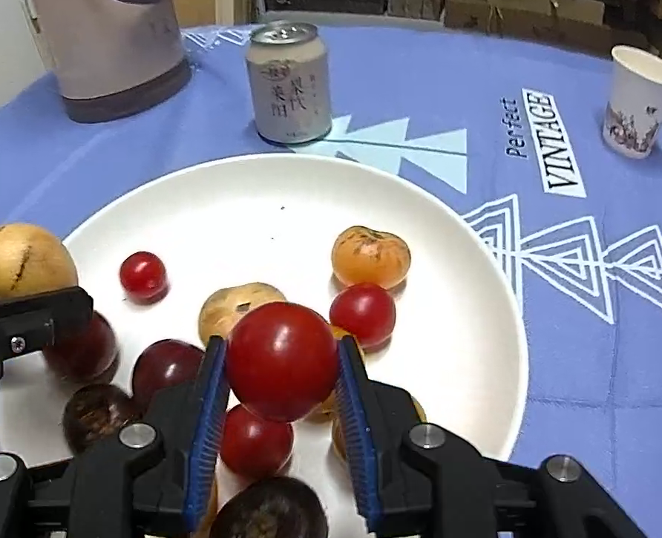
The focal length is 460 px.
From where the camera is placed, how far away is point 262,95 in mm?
335

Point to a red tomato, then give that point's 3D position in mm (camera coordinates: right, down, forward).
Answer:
[283, 362], at (-10, 21, 102)

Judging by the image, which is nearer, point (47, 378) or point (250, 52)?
point (47, 378)

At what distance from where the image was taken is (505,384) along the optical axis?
181 mm

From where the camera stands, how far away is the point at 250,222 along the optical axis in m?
0.28

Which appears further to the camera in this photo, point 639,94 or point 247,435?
point 639,94

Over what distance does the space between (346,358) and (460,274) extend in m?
0.14

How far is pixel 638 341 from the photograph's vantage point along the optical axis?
0.22m

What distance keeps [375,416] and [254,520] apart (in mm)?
89

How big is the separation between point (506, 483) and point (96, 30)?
46.4 cm

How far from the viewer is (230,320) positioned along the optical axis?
0.20 m

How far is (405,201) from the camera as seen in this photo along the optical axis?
0.26 meters

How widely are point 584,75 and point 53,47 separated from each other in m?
0.60

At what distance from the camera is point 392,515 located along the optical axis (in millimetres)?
68

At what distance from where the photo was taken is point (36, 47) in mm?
1165

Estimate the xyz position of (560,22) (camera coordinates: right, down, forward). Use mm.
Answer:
(655, -654, 1007)

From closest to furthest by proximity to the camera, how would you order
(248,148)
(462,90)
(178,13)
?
(248,148), (462,90), (178,13)

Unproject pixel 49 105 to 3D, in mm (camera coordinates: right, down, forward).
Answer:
(-346, -200, 460)
